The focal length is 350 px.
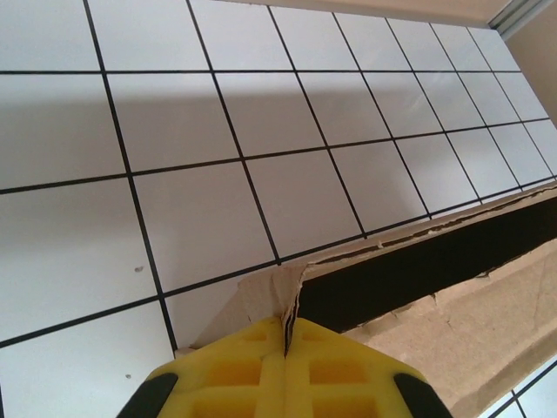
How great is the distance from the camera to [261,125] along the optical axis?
13.52 inches

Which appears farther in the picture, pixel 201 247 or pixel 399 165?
pixel 399 165

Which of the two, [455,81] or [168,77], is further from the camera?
[455,81]

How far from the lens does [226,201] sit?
0.980 feet

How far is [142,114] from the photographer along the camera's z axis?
29.7 centimetres

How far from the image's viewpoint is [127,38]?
1.047 feet

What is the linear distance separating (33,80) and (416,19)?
0.538 metres

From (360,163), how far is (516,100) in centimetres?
39.0

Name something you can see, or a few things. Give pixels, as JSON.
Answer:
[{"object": "paper box", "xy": [474, 335]}]

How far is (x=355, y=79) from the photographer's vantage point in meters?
0.427

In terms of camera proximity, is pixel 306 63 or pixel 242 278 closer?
pixel 242 278

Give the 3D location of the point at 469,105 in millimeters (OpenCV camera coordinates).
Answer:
(288, -157, 510)

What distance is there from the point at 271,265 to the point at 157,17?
270mm

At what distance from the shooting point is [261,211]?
1.012ft

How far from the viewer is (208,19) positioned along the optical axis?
0.367 metres

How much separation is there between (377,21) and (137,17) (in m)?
0.336

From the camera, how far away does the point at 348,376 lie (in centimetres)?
7.2

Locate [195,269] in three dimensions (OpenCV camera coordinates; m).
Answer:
(-0.063, 0.045, 0.268)
